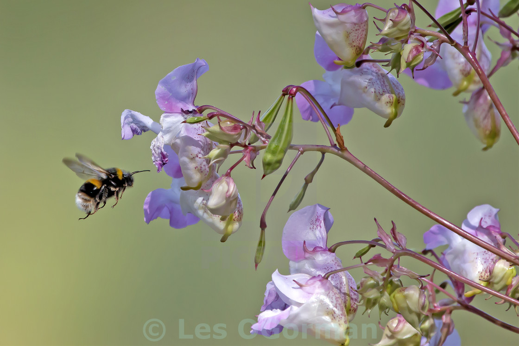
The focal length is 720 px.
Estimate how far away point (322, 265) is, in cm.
19.7
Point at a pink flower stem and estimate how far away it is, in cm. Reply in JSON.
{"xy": [276, 190], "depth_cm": 19.5}
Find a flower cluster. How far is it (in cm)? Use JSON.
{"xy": [185, 158], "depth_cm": 18.9}
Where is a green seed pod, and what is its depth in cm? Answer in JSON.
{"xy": [280, 141], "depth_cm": 17.9}
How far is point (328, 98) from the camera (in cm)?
21.4
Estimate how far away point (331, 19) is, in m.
0.182
